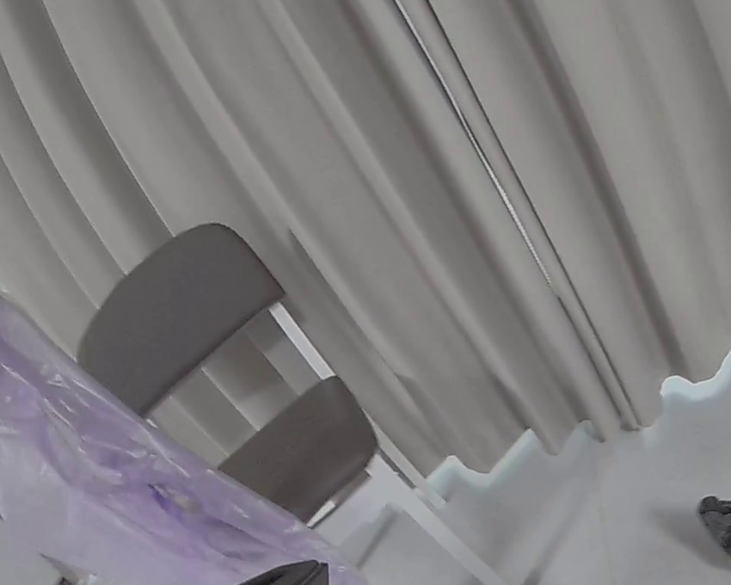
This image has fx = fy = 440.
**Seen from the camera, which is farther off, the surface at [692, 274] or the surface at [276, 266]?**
surface at [276, 266]

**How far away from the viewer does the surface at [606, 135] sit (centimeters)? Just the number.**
62.3

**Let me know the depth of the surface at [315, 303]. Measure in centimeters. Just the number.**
100.4

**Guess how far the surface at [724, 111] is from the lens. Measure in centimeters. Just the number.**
52.7

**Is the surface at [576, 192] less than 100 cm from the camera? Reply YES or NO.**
YES

